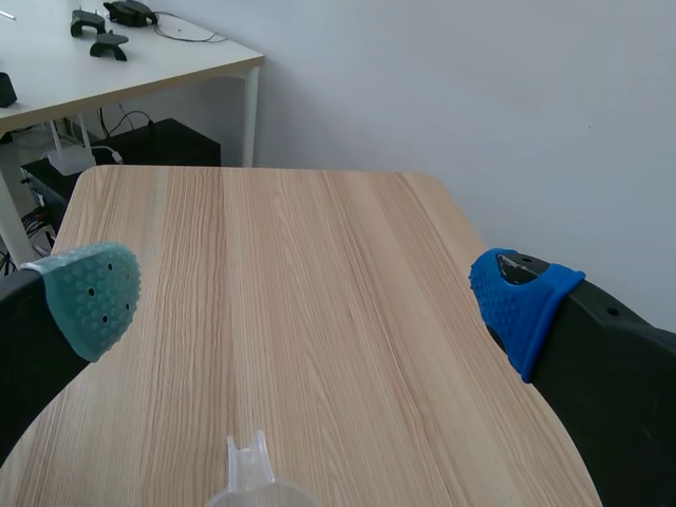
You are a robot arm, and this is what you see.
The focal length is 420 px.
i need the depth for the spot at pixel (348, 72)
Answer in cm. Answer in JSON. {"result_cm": 102.7}
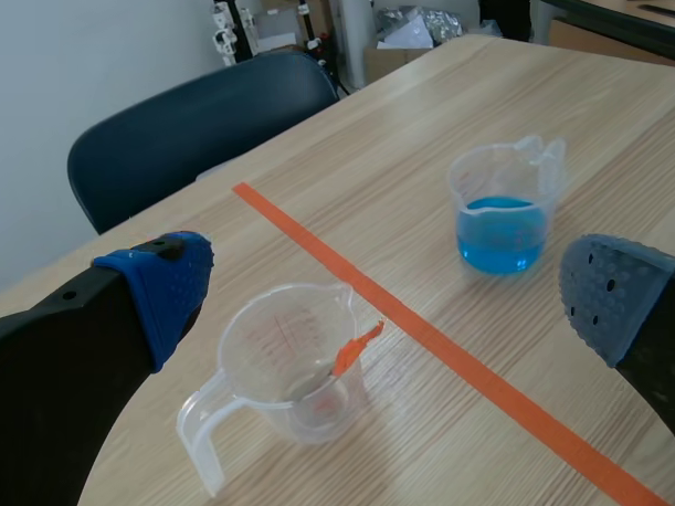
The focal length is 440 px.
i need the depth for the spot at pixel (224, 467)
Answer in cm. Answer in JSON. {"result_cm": 31.4}
